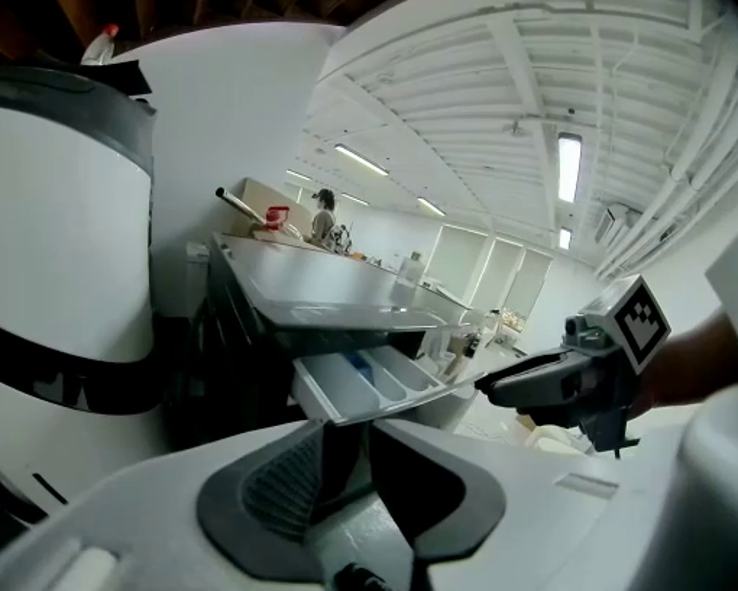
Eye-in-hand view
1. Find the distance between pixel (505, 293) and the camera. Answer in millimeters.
5528
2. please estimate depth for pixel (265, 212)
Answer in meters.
1.310
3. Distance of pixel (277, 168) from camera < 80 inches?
yes
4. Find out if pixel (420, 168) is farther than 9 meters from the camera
no
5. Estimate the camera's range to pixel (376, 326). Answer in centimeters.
22.8
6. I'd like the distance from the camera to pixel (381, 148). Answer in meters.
3.530
